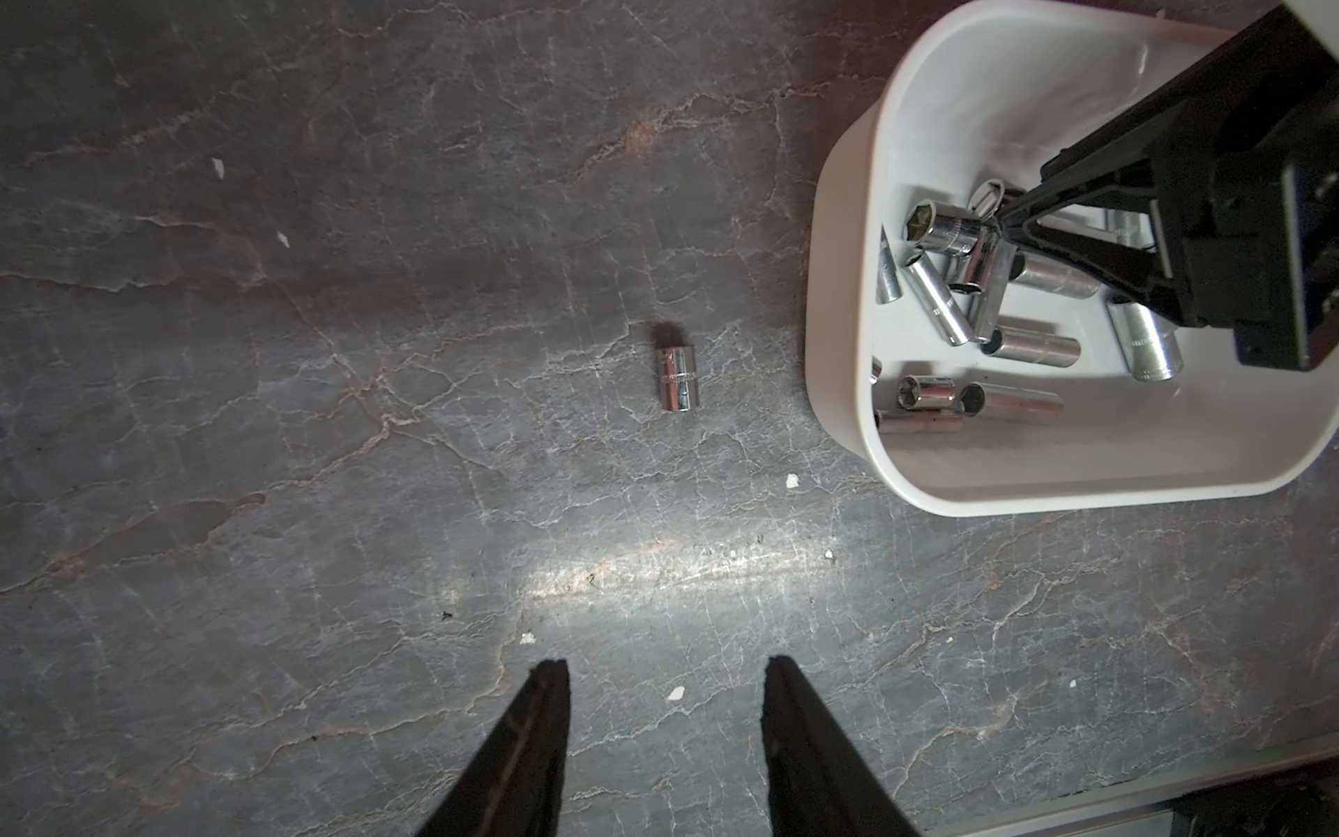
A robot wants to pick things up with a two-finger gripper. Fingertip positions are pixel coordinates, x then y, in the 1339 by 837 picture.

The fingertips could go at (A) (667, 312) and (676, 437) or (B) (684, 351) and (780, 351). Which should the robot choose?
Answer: A

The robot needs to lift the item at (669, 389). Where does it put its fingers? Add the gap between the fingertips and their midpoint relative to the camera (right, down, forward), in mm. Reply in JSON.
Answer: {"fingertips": [[633, 379], [714, 372]], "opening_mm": 37, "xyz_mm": [4, -17, 211]}

